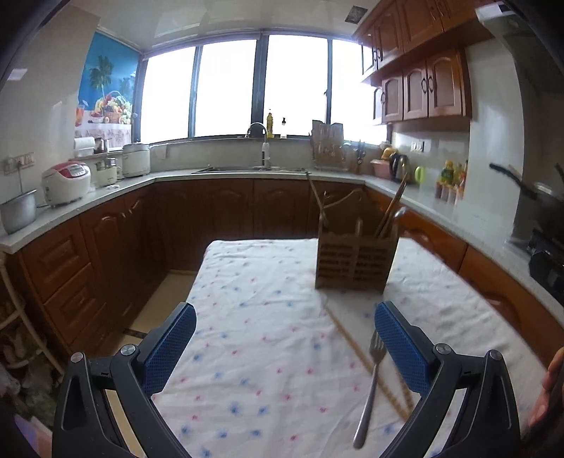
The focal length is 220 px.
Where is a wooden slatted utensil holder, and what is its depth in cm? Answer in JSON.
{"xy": [353, 258], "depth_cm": 37.5}
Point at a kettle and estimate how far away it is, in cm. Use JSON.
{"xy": [400, 166], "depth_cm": 135.4}
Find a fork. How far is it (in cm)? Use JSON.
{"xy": [376, 348], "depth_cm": 26.6}
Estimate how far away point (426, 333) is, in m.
0.281
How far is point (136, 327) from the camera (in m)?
1.013
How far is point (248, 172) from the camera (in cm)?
127.2
